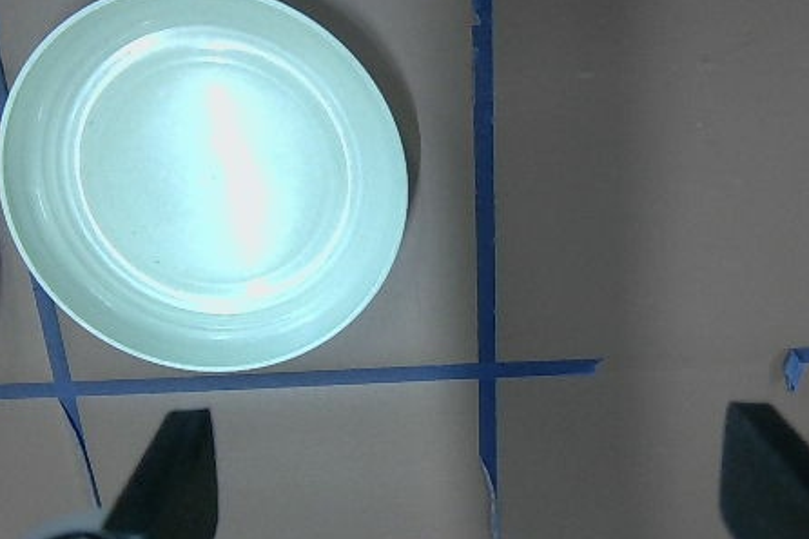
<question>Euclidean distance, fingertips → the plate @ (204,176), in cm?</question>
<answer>29.7</answer>
